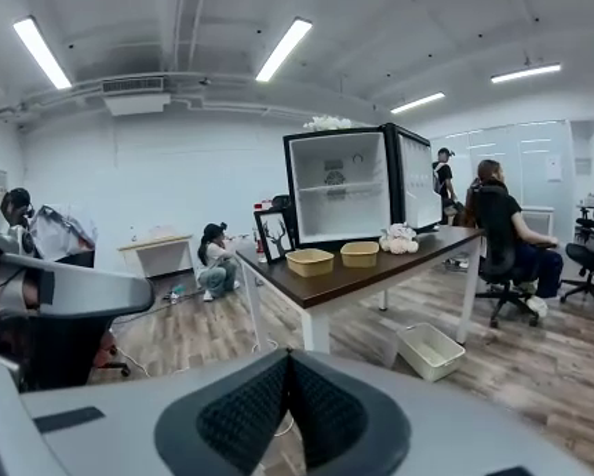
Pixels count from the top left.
Compute the depth of the containers at column 309, row 262 in camera coordinates. I need it in centimeters. No need to be exact. Write numbers in words. Answer: Fifty-eight centimetres.
The spot at column 364, row 380 is how far from the camera (centimeters)? No need to be exact. Write numbers in words. Answer: Seven centimetres.
Who is nearer to the camera, the spot at column 146, row 149 or the spot at column 467, row 318? Answer: The spot at column 467, row 318.
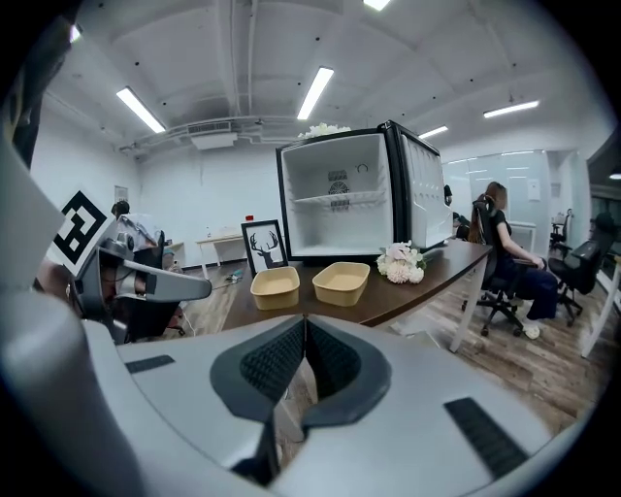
Compute the depth of the spot at column 210, row 215 in camera coordinates. I need it in centimeters. No need to be exact. Write numbers in words. Answer: Three hundred eleven centimetres.
The spot at column 346, row 235 is how far from the camera (centimeters)? No need to be exact. Write numbers in words. Answer: Seventy-one centimetres.
Who is nearer to the camera, the spot at column 239, row 204 or the spot at column 178, row 291? Answer: The spot at column 178, row 291.
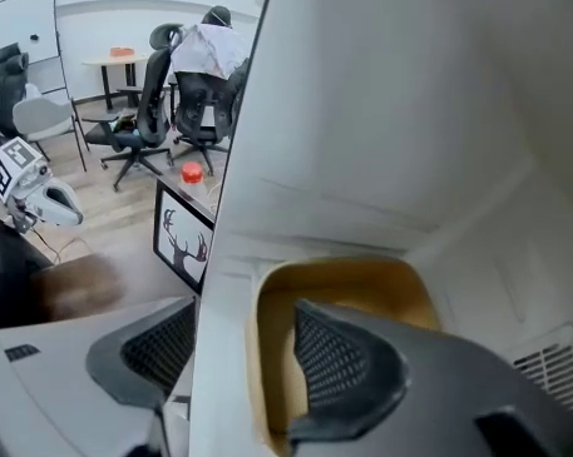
Compute the depth of the tan container at column 352, row 276 in camera coordinates. I need it in centimeters. No need to be exact. Write numbers in words. Answer: Seventeen centimetres.
The spot at column 325, row 205 is how far from the camera (centimeters)? No need to be exact. Write numbers in words. Answer: Eleven centimetres.
Who is nearer to the camera, the spot at column 147, row 56 or the spot at column 300, row 182? Answer: The spot at column 300, row 182.
